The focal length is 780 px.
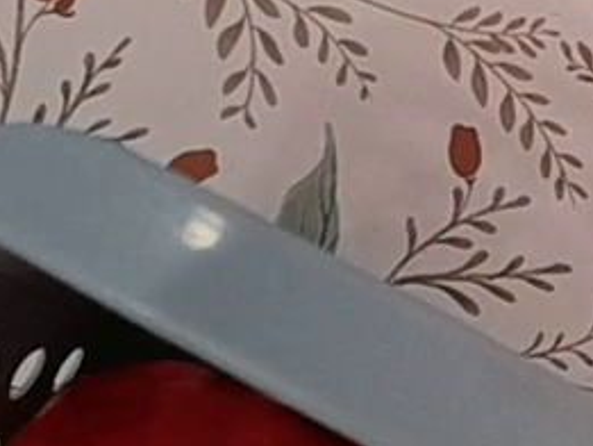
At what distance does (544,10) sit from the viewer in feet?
0.471

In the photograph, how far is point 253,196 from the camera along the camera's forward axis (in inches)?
5.51

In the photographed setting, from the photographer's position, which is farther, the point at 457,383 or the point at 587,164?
the point at 587,164

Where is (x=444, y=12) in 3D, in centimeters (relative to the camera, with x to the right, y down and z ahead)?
(2.9, -4.0, 14.4)

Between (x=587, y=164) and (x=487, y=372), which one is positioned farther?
(x=587, y=164)

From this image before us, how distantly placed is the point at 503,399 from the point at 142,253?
28mm

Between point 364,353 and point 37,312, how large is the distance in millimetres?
47

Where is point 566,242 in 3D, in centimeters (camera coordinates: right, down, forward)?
(5.0, 0.3, 13.8)

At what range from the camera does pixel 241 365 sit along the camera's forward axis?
0.054m

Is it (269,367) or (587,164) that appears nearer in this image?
(269,367)

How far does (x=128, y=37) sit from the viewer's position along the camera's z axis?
145mm

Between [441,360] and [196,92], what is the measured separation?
0.327 feet

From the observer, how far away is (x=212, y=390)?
0.278ft

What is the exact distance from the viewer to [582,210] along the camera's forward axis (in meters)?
0.138

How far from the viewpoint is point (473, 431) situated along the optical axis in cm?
5.3

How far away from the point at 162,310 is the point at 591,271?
10.5 centimetres

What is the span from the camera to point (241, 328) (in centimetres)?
5.4

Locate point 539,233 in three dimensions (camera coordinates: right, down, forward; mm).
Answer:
(45, 2, 138)

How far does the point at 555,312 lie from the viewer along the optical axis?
13.6cm
